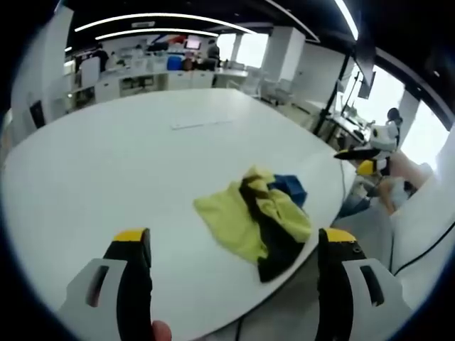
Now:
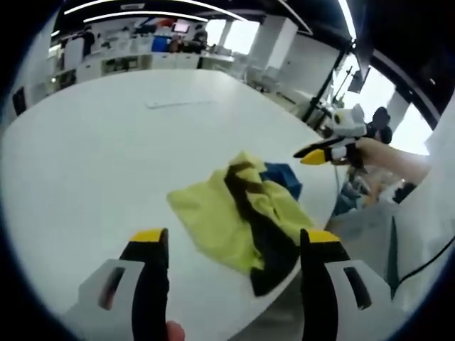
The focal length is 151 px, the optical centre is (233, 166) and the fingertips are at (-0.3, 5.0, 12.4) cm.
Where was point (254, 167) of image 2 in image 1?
[262, 179]
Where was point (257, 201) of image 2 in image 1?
[263, 205]
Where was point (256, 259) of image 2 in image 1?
[262, 251]
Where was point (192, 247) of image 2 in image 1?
[212, 242]
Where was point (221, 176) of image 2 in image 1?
[236, 186]
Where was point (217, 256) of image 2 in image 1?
[232, 249]
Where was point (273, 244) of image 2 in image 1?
[276, 238]
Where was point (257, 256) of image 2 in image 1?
[263, 248]
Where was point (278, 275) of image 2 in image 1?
[281, 265]
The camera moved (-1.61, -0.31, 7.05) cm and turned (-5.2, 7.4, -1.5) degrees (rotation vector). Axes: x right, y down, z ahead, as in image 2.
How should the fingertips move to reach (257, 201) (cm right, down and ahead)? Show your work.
Match in image 1: (263, 205)
Lens distortion: too large to triangulate
Estimated depth ≈ 23.0 cm
Right of the camera ≈ 3.7 cm
Down from the camera ≈ 5.5 cm
Offset = (right, down, depth) - fingertips = (3.7, 5.5, 23.0) - (-0.3, 5.0, 12.4) = (4.0, 0.5, 10.6) cm
Is that point where the fingertips would close? no
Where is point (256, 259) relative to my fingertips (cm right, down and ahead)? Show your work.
Match in image 1: (262, 251)
Lens distortion: large, but it has little effect on this depth
Without the rotation = (262, 251) rotated by (5.2, -7.4, 1.5) degrees = (239, 233)
Parallax in y = 233 - 259 = -26 px
Pixels from centre = 233 - 166 = 67 px
Depth = (focal length * move down - pixels from centre * move ahead) / parallax = (151 * (-0.31) - 67 * 7.05) / (-26) = (-46.81 - 472.35) / (-26) = -519.16 / (-26) = 20.0 cm
Right of the camera ≈ 3.5 cm
Down from the camera ≈ 14.5 cm
Offset = (right, down, depth) - fingertips = (3.5, 14.5, 20.0) - (-0.3, 5.0, 12.4) = (3.8, 9.5, 7.6) cm
Is that point where the fingertips would close? no
